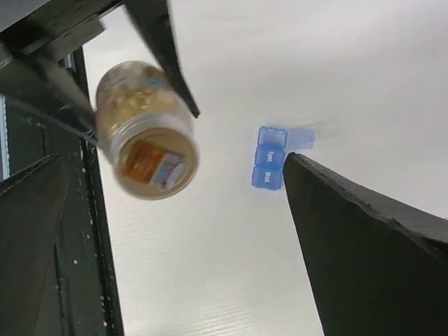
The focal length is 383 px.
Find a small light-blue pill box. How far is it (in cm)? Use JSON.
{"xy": [269, 156], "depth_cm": 52.6}
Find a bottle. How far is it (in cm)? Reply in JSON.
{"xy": [147, 130], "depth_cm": 16.9}
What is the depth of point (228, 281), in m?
0.502
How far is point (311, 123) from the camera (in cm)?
55.1
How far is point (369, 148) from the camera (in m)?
0.530
